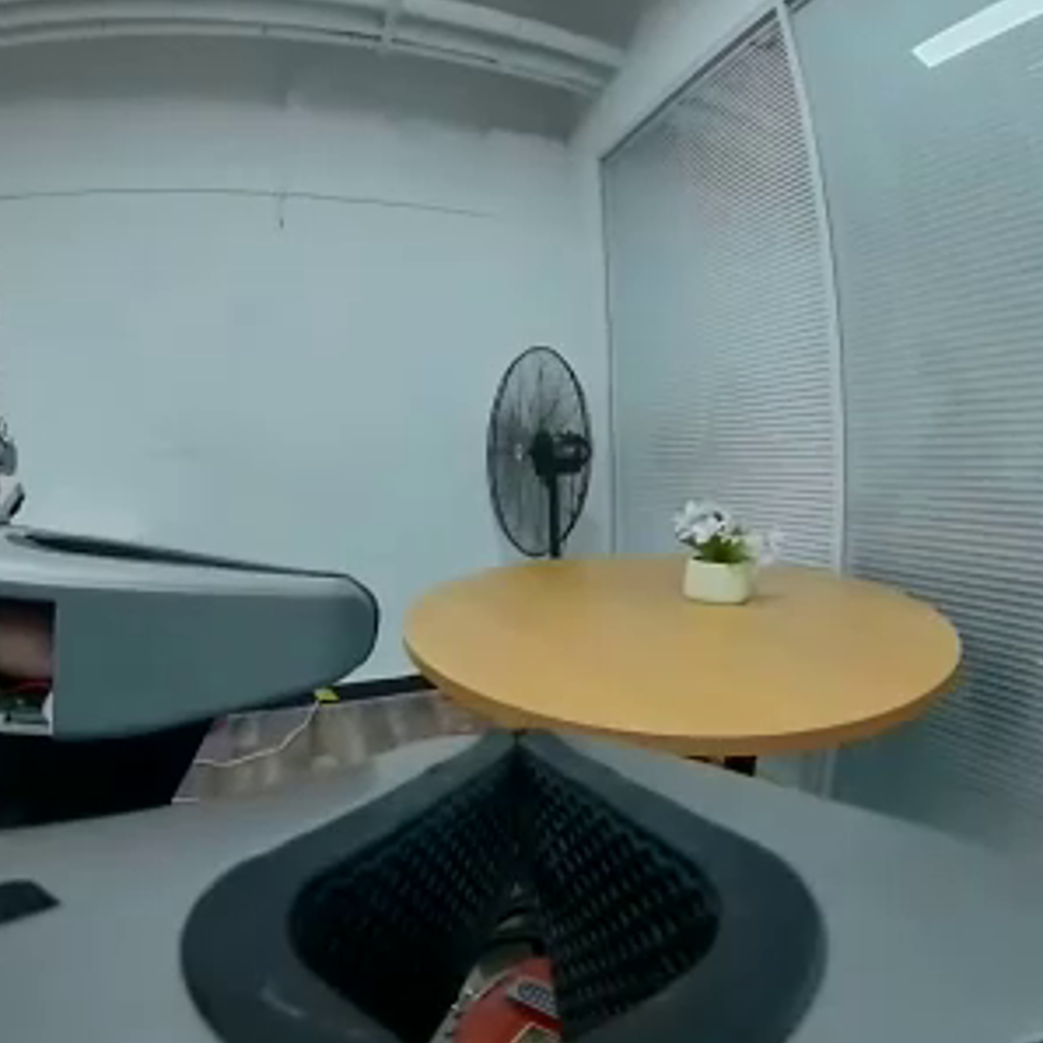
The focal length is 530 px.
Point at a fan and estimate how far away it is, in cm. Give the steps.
Position in the image: (544, 435)
Edges: (488, 451), (589, 451)
Size in pixels = 589 − 488 = 101 px
Physical size ≈ 39.5 cm
Distance = focal length × physical size / size in pixels = 530 × 39.5 / 101 = 207.3 cm
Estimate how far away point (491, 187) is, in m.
2.266
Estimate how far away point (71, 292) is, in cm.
162.3
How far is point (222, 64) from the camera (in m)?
1.787
